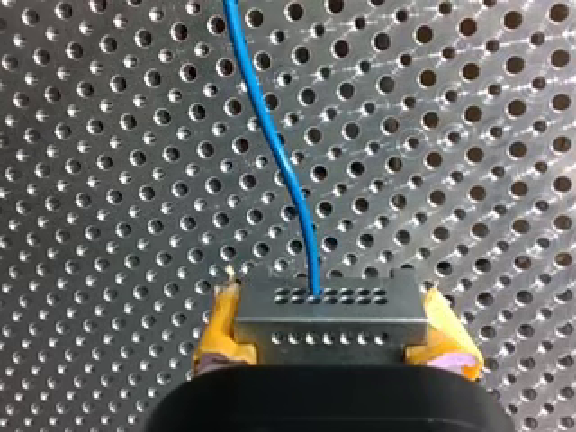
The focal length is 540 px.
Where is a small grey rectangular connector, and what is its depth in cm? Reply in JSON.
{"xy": [355, 324], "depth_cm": 12.3}
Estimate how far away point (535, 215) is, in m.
0.28
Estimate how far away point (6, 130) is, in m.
0.31
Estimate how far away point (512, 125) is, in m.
0.27
